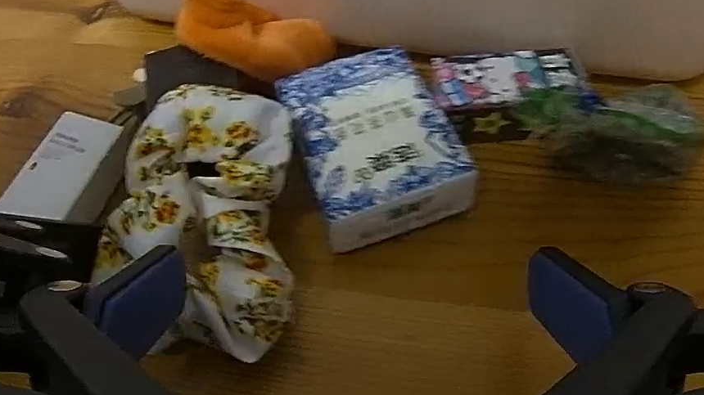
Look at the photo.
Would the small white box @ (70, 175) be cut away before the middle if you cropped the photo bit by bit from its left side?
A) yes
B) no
A) yes
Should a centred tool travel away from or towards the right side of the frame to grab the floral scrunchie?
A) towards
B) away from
B) away from
